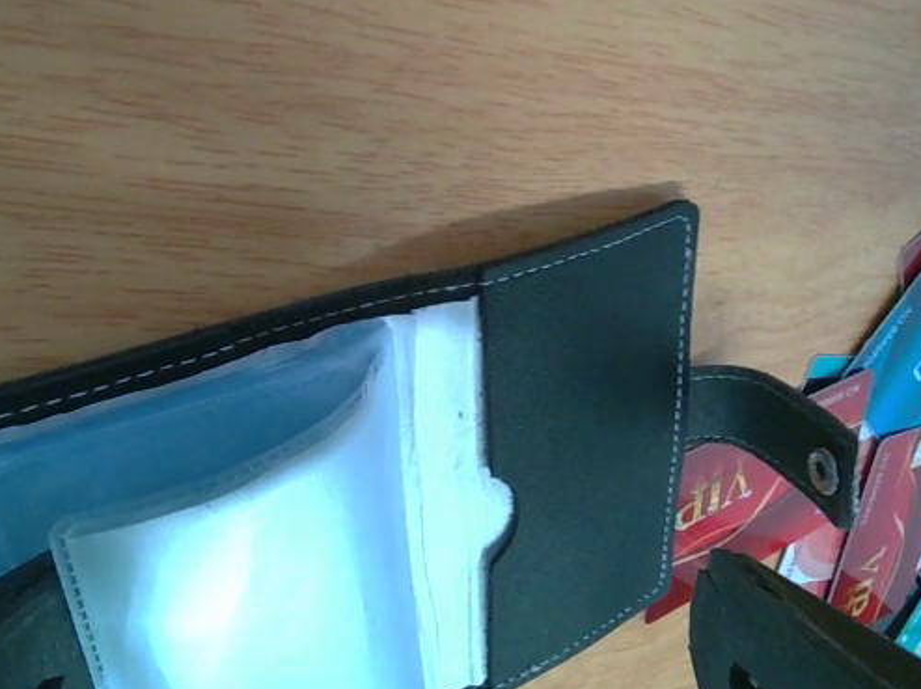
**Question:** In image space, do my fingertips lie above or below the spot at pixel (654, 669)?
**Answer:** above

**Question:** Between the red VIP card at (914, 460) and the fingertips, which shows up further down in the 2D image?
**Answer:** the fingertips

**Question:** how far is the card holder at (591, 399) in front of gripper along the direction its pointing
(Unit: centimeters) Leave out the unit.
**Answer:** 5.6

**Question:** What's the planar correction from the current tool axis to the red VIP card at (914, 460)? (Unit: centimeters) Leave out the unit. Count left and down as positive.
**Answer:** [-16.9, 7.0]

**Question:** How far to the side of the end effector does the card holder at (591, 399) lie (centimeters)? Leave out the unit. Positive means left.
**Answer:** -3.8

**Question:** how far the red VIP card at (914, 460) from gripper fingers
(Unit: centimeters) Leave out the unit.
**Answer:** 22.4

